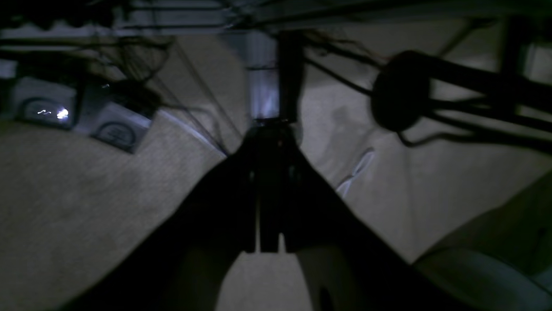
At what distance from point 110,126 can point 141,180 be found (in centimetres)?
13.7

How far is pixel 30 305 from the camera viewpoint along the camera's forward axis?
2.094 feet

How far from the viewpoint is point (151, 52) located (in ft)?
1.72

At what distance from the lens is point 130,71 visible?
522mm

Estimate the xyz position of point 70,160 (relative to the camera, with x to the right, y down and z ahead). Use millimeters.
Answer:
(-410, 11, 552)

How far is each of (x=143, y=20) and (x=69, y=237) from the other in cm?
48.6

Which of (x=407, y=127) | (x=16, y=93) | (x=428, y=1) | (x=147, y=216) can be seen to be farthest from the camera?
(x=407, y=127)

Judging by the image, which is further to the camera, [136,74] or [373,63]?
[373,63]

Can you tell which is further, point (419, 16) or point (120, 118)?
point (120, 118)

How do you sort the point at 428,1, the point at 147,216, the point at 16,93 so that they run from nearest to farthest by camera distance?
the point at 428,1
the point at 16,93
the point at 147,216

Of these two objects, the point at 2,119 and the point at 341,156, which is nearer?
the point at 2,119

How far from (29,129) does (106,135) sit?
13.7 cm

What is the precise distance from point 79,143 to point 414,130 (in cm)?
89.8

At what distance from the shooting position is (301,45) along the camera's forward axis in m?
0.68

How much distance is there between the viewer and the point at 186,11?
489 millimetres

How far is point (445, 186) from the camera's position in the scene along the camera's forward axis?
1.07m

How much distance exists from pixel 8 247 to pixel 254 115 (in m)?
0.59

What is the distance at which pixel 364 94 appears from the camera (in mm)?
798

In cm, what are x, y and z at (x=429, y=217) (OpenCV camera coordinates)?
(57.9, 23.4, 110.4)

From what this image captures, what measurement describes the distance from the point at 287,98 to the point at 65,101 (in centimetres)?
46.1

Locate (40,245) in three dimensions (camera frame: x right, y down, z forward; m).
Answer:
(-0.507, 0.193, 0.594)

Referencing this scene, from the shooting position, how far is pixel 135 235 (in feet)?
2.15

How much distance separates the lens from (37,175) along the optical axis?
0.54m
